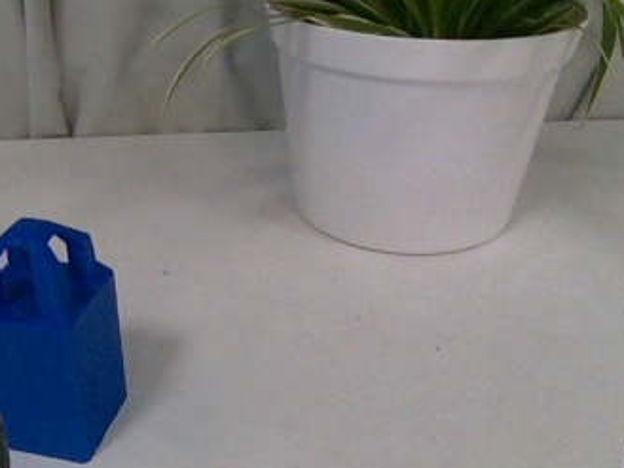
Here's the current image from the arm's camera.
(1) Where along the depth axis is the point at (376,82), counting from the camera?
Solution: The point at (376,82) sits 15.3in from the camera.
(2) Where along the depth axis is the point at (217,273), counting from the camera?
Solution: The point at (217,273) sits 17.0in from the camera.
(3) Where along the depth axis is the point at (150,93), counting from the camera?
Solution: The point at (150,93) sits 23.2in from the camera.
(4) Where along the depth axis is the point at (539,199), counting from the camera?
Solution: The point at (539,199) sits 20.8in from the camera.
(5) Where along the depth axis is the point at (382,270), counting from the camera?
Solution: The point at (382,270) sits 17.3in from the camera.
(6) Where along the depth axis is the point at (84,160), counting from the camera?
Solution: The point at (84,160) sits 22.5in from the camera.
